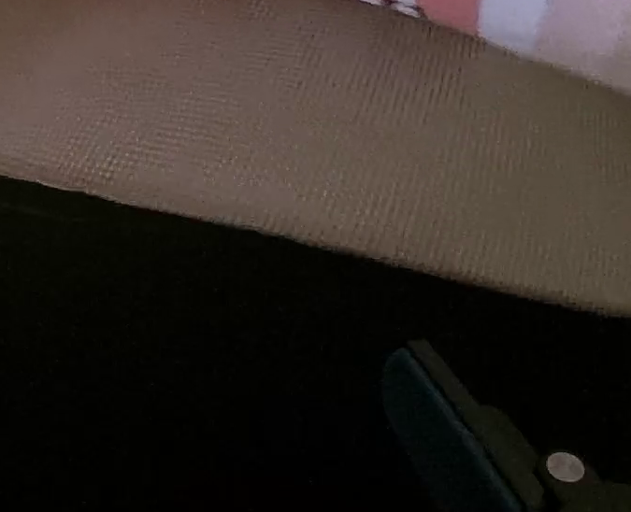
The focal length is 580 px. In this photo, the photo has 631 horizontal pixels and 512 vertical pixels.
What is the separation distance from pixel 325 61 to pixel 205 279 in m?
0.101

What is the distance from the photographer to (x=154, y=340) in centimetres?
16.8

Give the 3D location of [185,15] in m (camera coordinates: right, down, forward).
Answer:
(-0.052, -0.102, 0.225)

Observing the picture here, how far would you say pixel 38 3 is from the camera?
8.93 inches

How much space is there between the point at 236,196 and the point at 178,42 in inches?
3.05

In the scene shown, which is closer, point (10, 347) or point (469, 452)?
point (469, 452)

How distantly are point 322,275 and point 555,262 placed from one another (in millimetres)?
83

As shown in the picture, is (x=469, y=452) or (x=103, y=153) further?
(x=103, y=153)

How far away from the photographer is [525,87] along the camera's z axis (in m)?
0.219

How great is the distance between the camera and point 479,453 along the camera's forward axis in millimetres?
88

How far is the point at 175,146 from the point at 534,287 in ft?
0.444

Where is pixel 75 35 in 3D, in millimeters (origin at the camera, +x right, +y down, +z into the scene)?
(-100, -95, 219)

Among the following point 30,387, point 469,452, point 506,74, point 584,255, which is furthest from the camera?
point 506,74

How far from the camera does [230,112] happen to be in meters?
0.206

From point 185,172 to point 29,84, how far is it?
83mm

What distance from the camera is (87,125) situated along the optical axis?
200 mm

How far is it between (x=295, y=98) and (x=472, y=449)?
0.506 ft

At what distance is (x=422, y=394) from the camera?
109 millimetres

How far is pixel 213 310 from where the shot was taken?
174mm

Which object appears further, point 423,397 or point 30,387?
point 30,387

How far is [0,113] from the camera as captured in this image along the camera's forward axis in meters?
0.200

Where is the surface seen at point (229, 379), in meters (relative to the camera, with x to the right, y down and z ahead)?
(-0.024, 0.036, 0.166)

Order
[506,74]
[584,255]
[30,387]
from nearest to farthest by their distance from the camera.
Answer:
[30,387] → [584,255] → [506,74]
